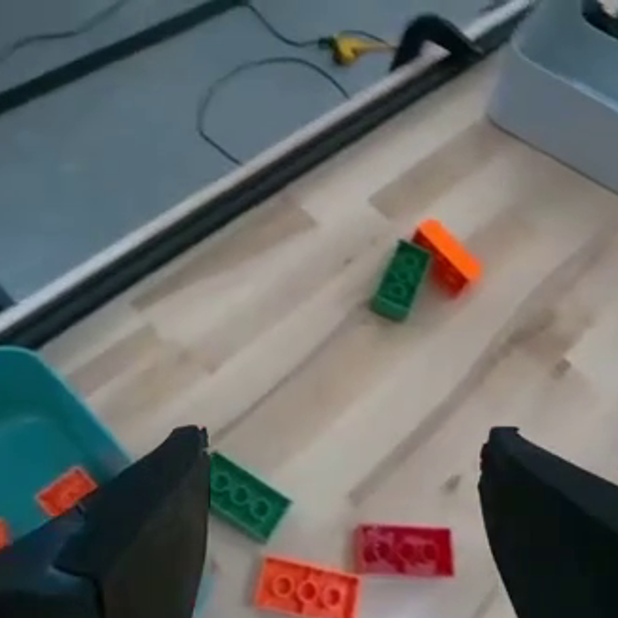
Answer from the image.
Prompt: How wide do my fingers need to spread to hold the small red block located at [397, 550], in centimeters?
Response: It measures about 3.2 cm.

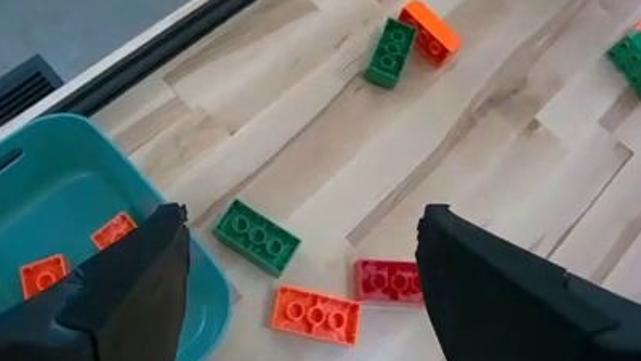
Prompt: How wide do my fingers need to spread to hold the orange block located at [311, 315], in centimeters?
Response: It measures about 3.3 cm.

